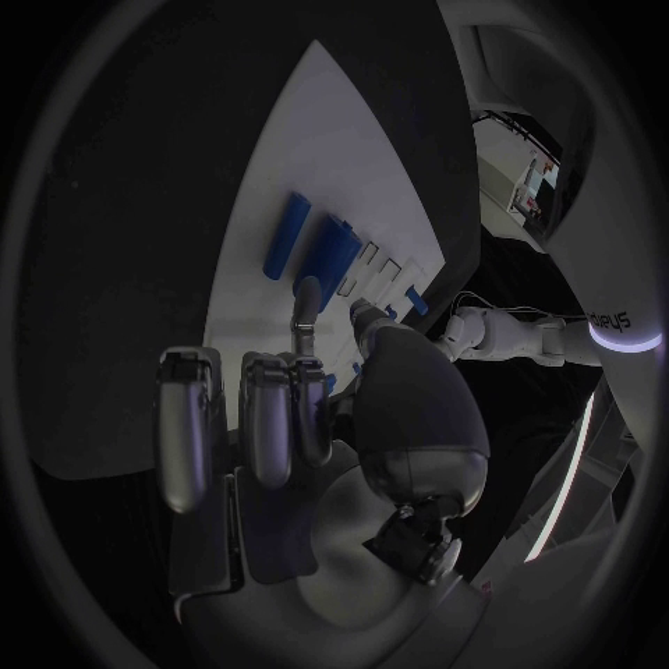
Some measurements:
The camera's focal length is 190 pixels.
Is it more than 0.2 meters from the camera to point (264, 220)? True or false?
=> false
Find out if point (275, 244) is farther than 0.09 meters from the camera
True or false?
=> true
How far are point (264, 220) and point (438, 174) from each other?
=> 0.202 meters
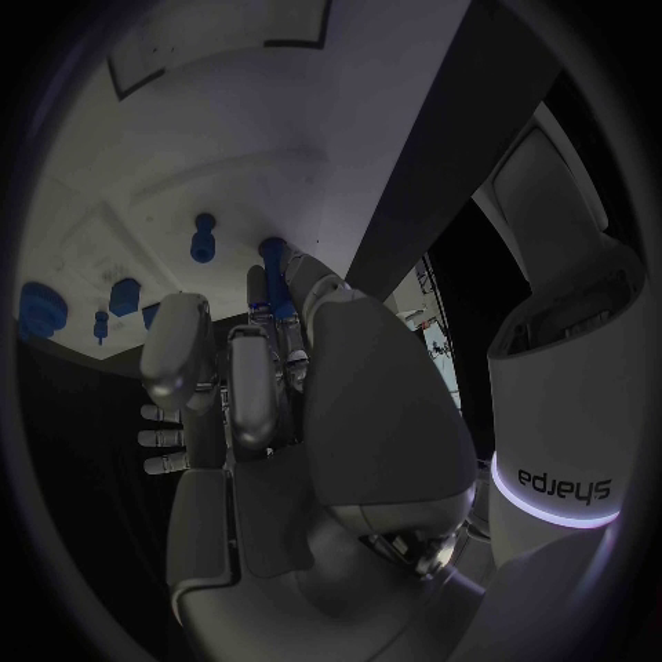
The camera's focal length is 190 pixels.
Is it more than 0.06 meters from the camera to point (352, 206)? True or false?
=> true
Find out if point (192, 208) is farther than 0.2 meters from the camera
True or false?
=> false
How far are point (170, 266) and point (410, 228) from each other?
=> 0.219 meters
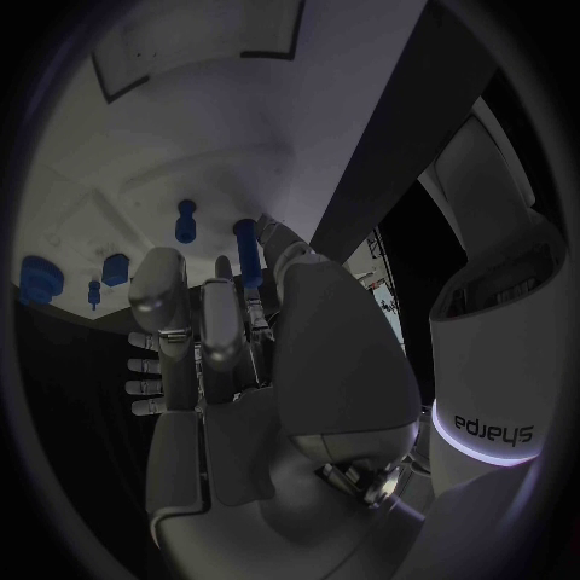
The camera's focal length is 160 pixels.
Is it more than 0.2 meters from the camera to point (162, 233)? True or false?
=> false
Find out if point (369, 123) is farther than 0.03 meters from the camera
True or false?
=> true
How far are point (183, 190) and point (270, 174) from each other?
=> 0.056 meters
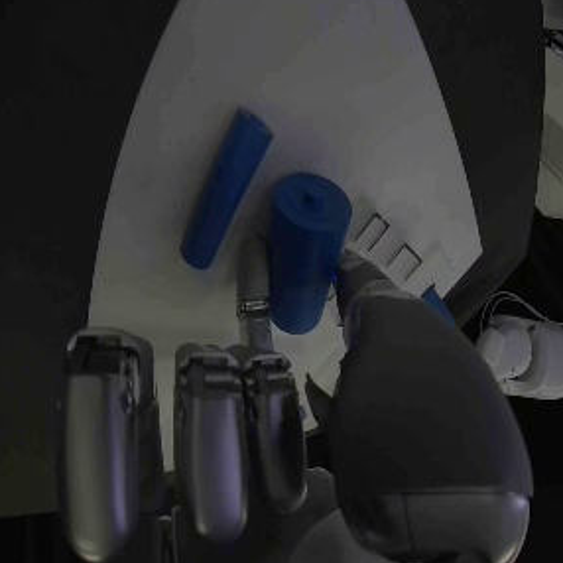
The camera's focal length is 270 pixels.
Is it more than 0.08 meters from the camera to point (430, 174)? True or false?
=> true
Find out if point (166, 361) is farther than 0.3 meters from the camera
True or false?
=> false
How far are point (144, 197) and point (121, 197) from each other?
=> 0.009 meters
